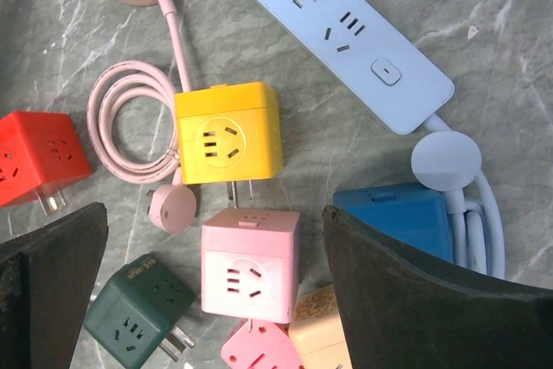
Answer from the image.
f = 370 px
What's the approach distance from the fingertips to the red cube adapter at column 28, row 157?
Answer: 9.4 cm.
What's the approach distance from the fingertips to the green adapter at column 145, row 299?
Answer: 1.2 cm.
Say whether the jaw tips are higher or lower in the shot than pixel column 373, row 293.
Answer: Higher.
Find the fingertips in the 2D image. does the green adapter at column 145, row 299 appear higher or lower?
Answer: Lower.
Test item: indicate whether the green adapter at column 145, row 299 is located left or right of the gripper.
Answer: Left.
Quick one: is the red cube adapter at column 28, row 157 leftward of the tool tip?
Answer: Yep.
